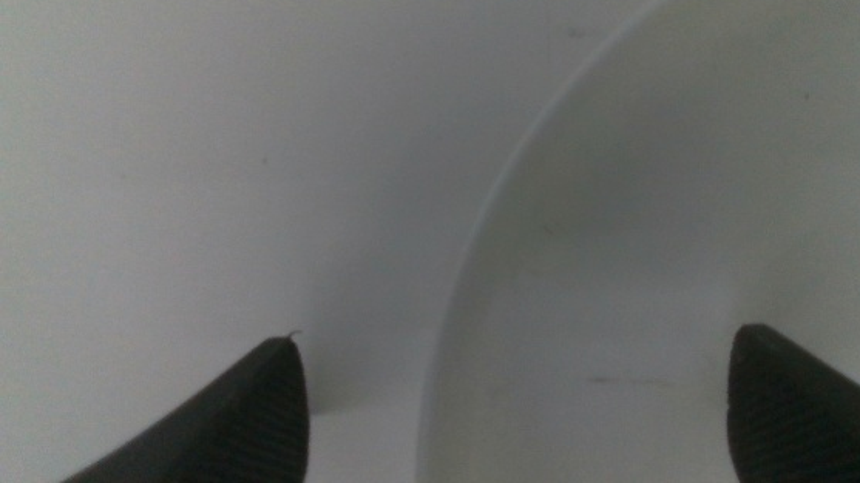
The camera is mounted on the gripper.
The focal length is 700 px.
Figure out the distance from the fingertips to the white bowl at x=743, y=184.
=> 0.067 metres
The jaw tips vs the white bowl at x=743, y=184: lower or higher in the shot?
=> lower
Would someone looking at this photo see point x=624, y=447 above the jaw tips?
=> no
